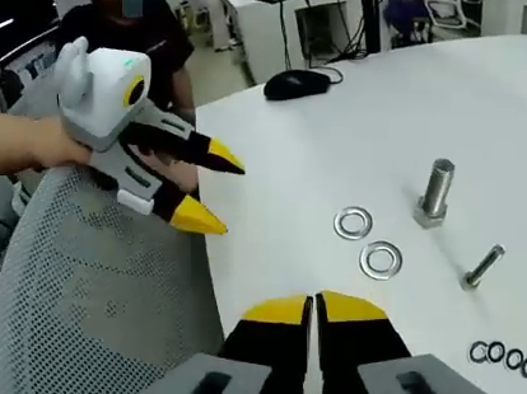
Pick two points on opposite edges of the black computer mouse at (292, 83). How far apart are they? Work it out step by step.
True size ≈ 11.1 cm
Opposite edges: (264, 88), (330, 78)
Size in pixels = sqrt((330 - 264)^2 + (88 - 78)^2) = 67 px
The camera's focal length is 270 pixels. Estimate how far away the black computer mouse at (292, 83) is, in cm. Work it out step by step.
Distance = focal length * true size / size in pixels = 270 * 11.1 / 67 = 44.7 cm
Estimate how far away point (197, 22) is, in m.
3.893
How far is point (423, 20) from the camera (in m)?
1.804
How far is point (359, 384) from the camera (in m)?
0.050
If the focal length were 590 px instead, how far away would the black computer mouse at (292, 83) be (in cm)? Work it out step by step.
Distance = focal length * true size / size in pixels = 590 * 11.1 / 67 = 97.7 cm
